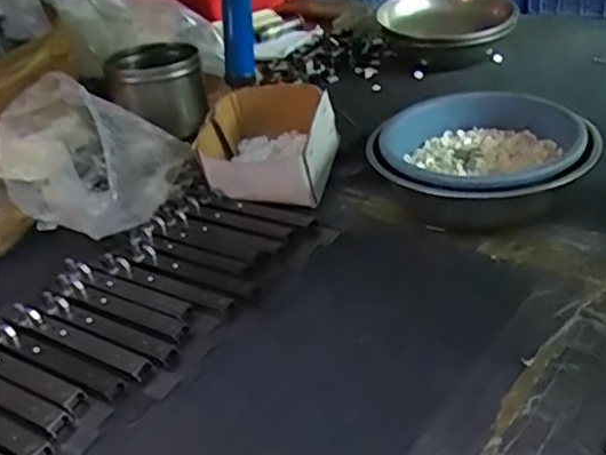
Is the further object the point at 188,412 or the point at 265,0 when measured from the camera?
the point at 265,0

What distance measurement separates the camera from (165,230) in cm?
68.3

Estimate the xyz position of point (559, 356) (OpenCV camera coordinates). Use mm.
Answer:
(194, 97, 487)

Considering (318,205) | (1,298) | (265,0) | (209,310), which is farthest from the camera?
(265,0)

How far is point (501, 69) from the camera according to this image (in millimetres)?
966

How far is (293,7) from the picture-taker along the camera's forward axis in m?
1.379

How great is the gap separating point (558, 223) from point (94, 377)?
1.469ft

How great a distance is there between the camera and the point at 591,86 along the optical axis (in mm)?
877

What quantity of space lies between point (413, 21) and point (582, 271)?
0.577 m

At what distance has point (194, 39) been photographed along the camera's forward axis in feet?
3.306

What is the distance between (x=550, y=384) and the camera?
46.4 centimetres

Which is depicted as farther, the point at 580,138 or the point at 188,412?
the point at 580,138

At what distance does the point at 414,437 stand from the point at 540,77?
0.663 m

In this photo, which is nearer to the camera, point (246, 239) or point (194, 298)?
point (194, 298)

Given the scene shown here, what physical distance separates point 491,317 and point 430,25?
2.024 feet

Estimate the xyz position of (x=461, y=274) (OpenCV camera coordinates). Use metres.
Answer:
(0.144, 0.043, 0.587)

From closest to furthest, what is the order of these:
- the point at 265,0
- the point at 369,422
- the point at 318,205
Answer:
the point at 369,422 → the point at 318,205 → the point at 265,0

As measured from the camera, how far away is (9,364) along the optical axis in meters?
0.532

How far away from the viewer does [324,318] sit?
539 millimetres

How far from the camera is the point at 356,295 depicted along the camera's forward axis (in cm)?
56.8

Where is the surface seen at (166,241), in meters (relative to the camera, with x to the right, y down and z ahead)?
(-0.140, 0.015, 0.660)

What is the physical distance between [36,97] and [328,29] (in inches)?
25.51

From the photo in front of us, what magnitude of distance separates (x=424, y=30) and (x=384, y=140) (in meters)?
0.384
